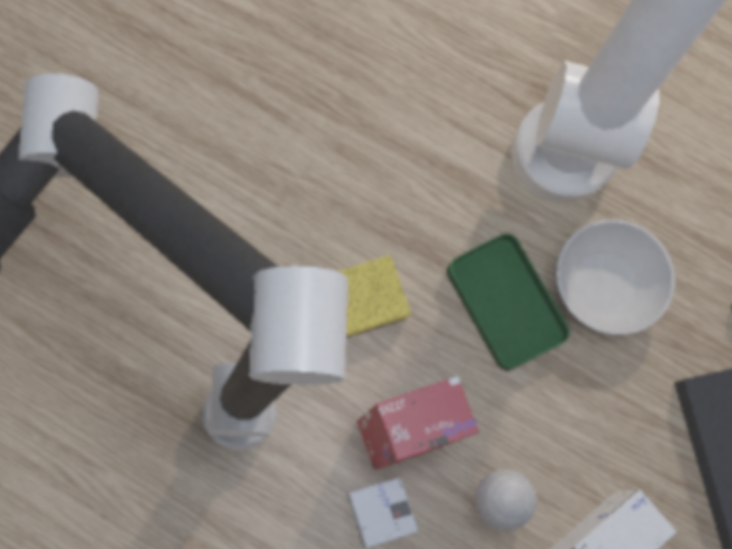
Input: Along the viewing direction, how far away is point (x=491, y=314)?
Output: 130 centimetres
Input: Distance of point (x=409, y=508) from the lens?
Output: 120 centimetres
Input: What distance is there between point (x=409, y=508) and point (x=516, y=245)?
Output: 33 centimetres
